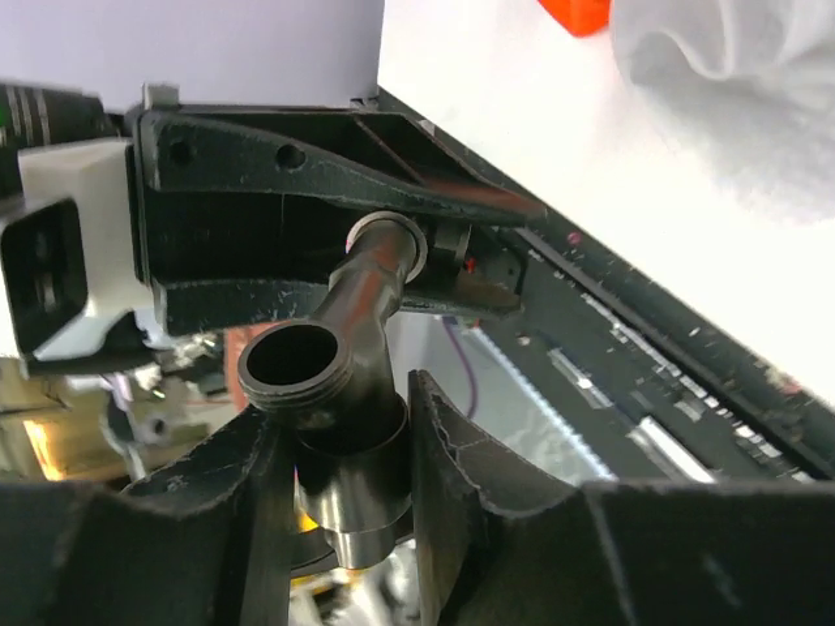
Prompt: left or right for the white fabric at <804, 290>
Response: Right!

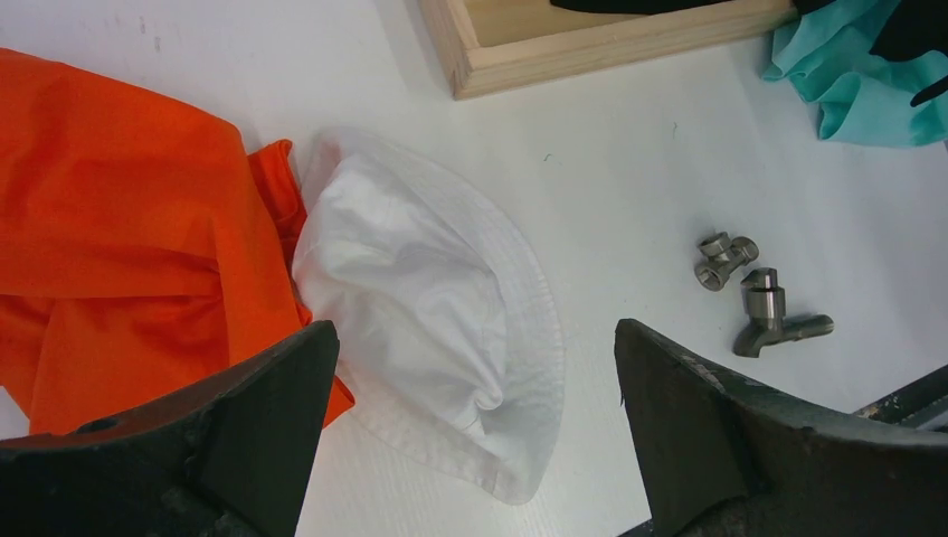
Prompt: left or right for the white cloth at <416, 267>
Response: Left!

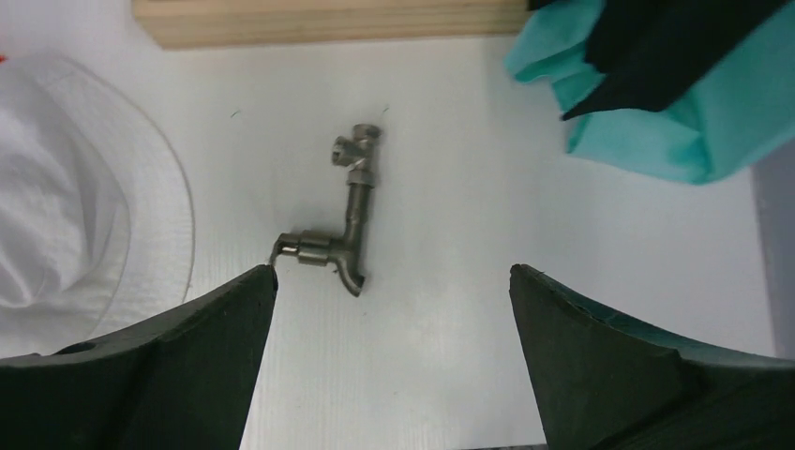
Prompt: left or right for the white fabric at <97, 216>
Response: Left!

